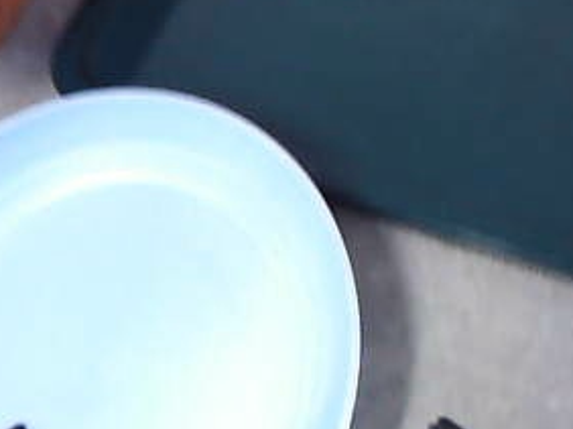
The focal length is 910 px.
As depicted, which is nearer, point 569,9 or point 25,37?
point 569,9

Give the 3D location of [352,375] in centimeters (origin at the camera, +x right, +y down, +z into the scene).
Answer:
(2.0, 4.8, 27.5)

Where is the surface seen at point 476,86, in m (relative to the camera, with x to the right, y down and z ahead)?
(0.066, -0.045, 0.325)

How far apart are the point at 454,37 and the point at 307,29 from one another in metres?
0.056

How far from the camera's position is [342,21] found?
1.153ft

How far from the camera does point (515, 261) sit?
297 mm

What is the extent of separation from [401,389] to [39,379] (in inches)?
5.15

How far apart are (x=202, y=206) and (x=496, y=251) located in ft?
0.351

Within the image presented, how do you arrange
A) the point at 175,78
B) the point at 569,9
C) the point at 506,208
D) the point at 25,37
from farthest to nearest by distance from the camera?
the point at 25,37 → the point at 175,78 → the point at 569,9 → the point at 506,208

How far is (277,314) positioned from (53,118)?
114 mm

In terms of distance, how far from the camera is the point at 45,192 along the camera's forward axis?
0.353 m

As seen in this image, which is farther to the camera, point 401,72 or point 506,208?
point 401,72

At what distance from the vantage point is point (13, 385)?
12.98 inches

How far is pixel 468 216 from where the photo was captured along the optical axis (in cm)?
30.5

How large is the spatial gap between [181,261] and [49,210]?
0.203ft

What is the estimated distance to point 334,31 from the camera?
1.151ft

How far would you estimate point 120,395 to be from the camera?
0.316 meters

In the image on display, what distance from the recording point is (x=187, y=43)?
1.211 feet

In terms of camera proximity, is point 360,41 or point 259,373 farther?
point 360,41

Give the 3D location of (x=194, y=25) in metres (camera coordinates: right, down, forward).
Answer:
(-0.038, -0.077, 0.371)

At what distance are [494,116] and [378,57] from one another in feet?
0.162

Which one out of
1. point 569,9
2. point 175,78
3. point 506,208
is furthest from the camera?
point 175,78

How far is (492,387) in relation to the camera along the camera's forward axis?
0.287 m
